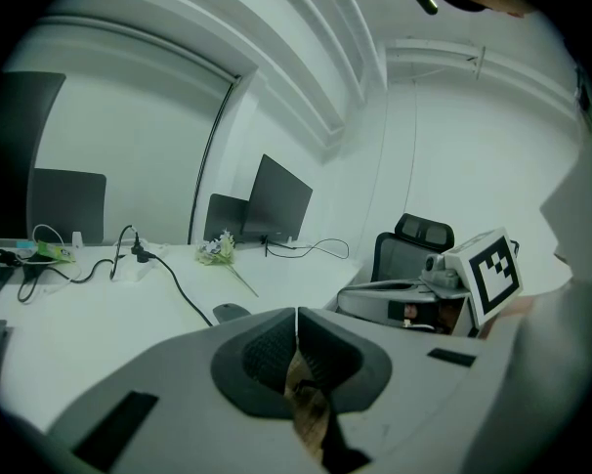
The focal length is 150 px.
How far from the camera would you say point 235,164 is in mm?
683

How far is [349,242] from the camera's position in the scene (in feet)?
4.345

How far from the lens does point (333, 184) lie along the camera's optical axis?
4.512ft

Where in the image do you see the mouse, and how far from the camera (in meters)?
(232, 310), 0.291 meters

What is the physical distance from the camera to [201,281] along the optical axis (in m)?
0.374

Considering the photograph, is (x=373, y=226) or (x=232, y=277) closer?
(x=232, y=277)

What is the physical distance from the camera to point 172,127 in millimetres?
509

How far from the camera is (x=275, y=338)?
0.077 m

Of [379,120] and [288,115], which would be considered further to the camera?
[379,120]

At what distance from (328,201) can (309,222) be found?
0.286m

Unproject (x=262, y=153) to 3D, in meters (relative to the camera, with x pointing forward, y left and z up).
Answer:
(0.815, 0.203, 0.507)

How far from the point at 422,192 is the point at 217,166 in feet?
4.807

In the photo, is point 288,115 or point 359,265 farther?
point 359,265

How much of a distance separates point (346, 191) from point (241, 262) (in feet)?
3.804

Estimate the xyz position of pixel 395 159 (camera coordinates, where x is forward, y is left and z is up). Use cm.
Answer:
(107.5, -87.5, 68.0)

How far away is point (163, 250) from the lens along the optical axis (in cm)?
40.8

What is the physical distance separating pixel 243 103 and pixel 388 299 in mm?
948

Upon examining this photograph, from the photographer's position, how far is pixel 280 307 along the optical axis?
0.382 metres
